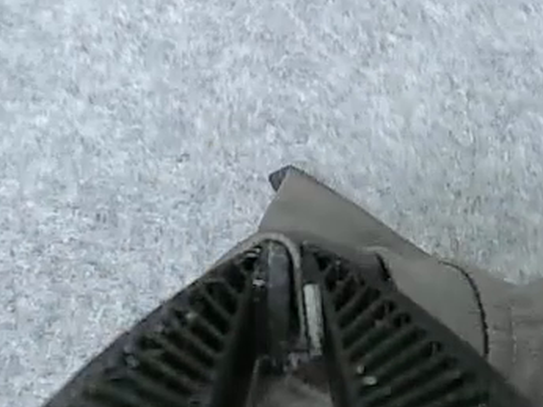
> Which is the more faraway one, the surface at column 57, row 376 or the surface at column 457, row 151?
The surface at column 457, row 151, I'd say.
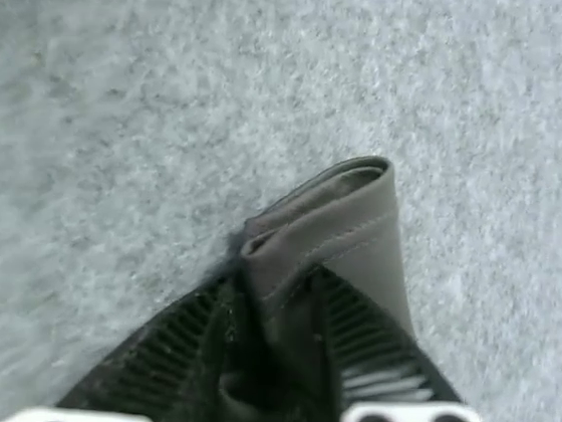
> Which is the more faraway one, the surface at column 100, row 159 or the dark green shirt at column 337, row 223?
The dark green shirt at column 337, row 223, I'd say.
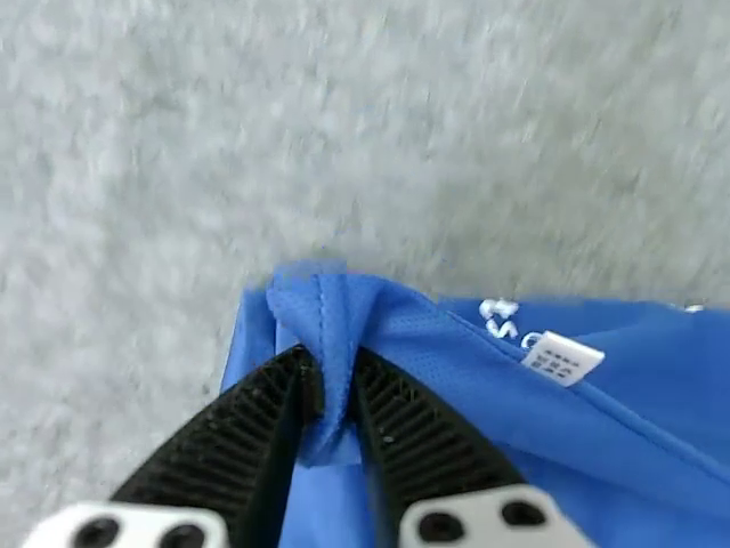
> Which is the more faraway one, the surface at column 119, row 190 or the surface at column 278, row 384?
The surface at column 119, row 190, I'd say.
